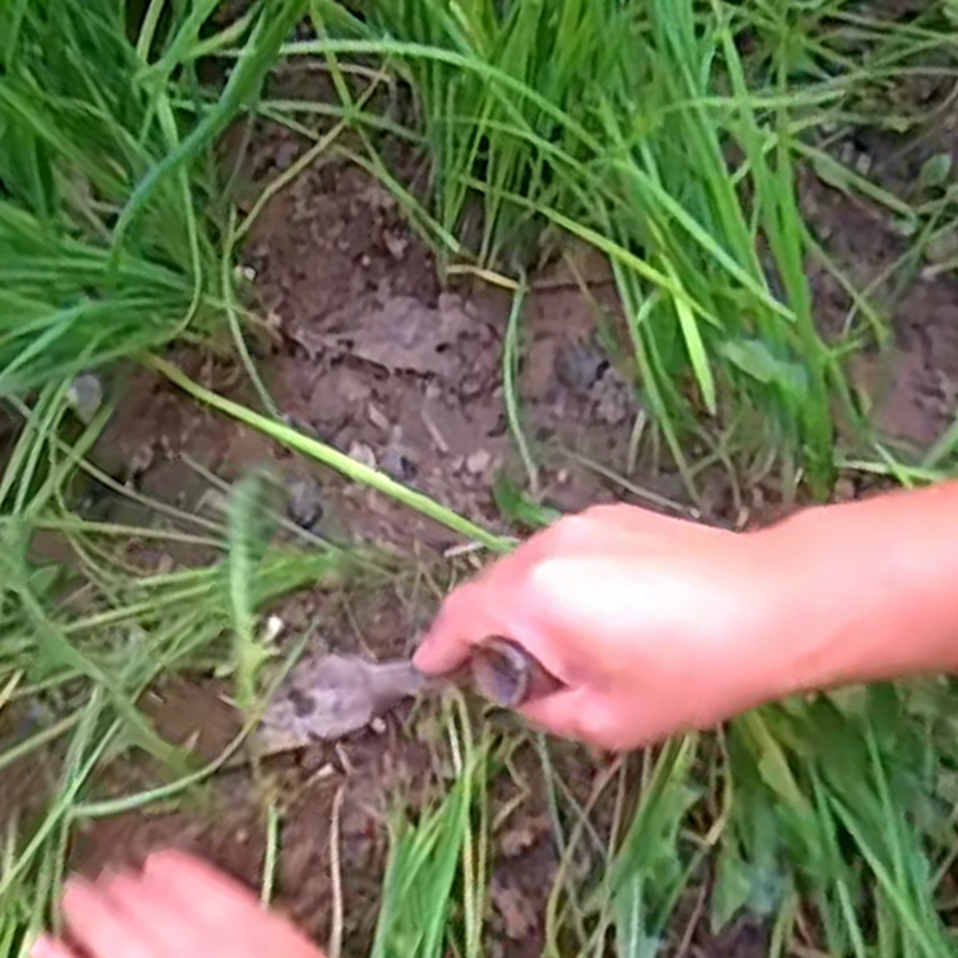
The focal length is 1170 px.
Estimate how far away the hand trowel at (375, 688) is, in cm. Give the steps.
Edge pixels: (255, 737), (554, 682)
Physical span ≈ 11.5 cm
Span in the image = √((554 − 255)² + (737 − 682)²) = 304 px
Distance from the camera = focal length × physical span ÷ span in the image = 1170 × 11.5 ÷ 304 = 44.3 cm
